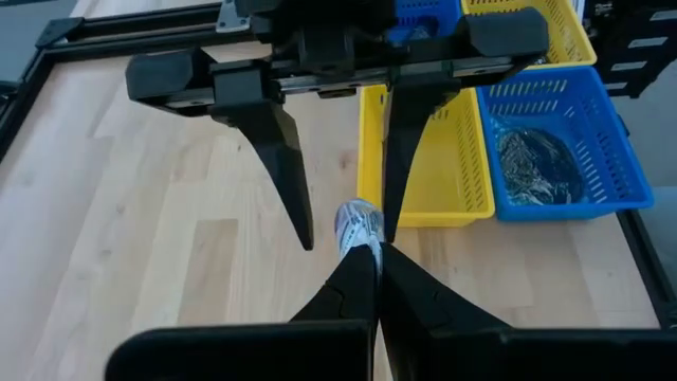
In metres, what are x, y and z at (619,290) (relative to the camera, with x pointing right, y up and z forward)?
(0.236, -0.082, 0.288)

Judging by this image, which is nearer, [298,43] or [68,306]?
[298,43]

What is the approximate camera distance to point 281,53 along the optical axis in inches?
5.94

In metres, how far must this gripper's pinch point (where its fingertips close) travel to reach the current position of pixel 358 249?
0.010

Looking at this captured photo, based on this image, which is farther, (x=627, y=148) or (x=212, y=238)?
(x=212, y=238)

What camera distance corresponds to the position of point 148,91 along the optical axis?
14.3 centimetres

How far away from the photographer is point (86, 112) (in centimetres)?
47.7

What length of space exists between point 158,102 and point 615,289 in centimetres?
36.4

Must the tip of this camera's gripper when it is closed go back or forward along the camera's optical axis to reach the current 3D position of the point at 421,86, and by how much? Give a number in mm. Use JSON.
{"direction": "forward", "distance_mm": 31}

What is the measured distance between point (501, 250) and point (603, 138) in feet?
0.452

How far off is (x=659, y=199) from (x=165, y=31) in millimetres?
656

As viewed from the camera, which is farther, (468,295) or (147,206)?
(147,206)

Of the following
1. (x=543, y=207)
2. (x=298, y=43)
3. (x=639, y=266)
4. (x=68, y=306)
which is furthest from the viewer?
(x=68, y=306)

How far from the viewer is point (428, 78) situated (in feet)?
0.470

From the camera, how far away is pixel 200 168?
1.335 feet

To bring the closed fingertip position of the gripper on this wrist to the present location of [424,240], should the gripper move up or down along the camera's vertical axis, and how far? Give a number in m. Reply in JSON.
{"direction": "down", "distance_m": 0.026}

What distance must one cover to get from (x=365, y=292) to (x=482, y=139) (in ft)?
0.899

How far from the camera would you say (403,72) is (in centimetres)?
15.2

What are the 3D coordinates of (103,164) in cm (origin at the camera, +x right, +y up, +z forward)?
(-30.2, 3.7, 43.0)

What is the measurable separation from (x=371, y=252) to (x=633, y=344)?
0.066 metres

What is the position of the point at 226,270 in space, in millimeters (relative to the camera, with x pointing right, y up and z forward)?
(-115, -77, 343)

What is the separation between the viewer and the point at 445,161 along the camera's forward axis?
366 millimetres

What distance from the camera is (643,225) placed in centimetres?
30.9

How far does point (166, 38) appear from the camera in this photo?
505 mm

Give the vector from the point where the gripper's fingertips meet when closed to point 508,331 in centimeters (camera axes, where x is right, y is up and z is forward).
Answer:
(0.8, 0.5, -7.4)

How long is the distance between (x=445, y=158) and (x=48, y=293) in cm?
44.5

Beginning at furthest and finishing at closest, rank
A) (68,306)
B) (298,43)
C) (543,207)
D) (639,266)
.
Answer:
(68,306) → (639,266) → (543,207) → (298,43)
